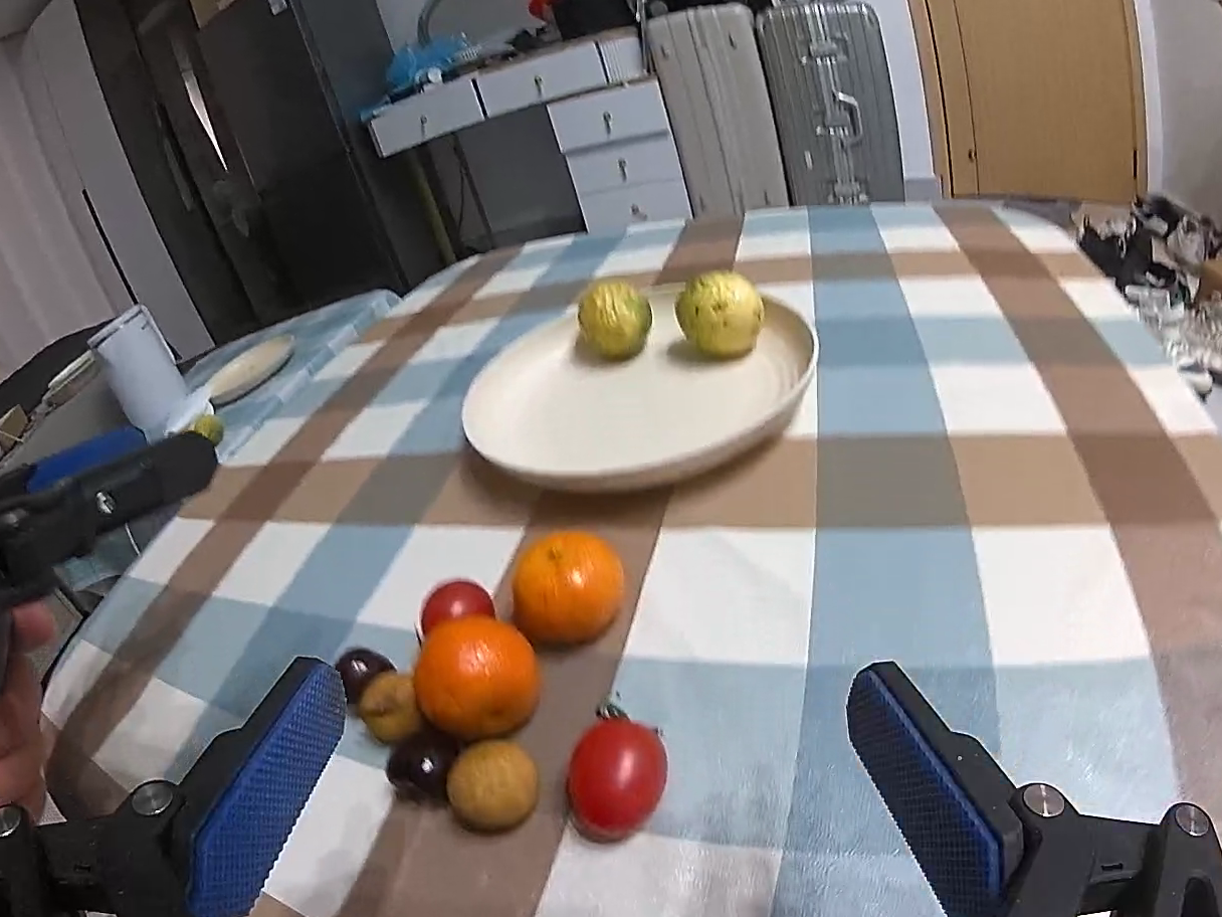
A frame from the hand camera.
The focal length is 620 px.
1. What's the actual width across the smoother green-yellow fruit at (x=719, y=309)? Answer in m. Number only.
0.05
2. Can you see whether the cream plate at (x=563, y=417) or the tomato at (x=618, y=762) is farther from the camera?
cream plate
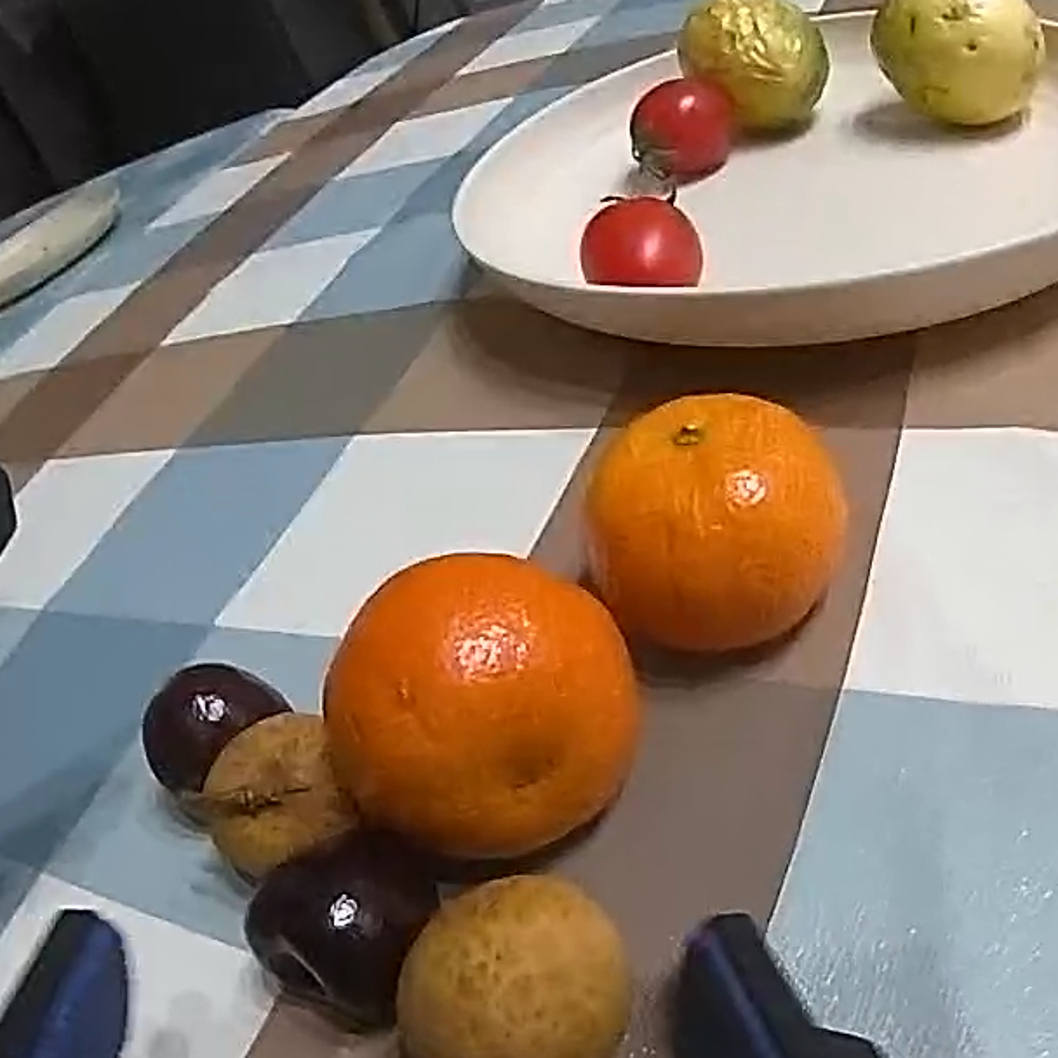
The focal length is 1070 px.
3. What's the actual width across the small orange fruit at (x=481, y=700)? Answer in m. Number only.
0.04
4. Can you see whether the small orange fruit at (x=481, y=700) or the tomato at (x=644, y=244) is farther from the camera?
tomato
